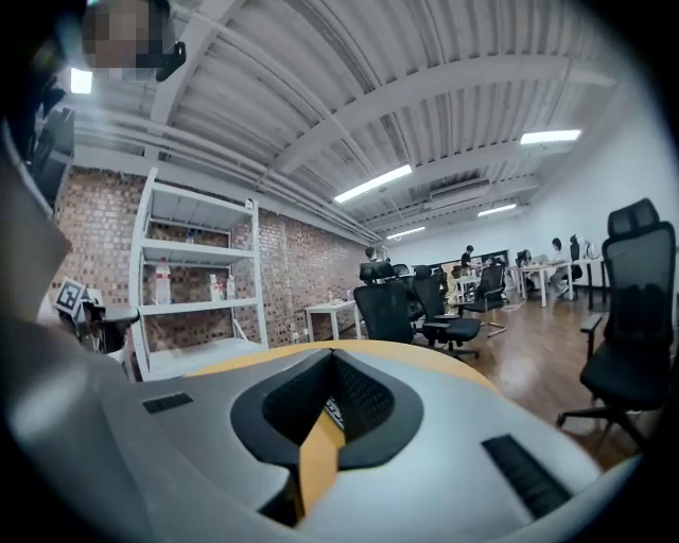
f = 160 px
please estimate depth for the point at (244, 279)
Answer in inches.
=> 69.5 in
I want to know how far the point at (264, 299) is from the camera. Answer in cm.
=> 194.5 cm
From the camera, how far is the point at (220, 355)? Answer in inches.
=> 37.4 in
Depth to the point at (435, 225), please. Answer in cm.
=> 399.1 cm
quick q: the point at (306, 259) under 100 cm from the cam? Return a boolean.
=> false
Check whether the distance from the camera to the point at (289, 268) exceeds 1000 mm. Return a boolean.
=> true
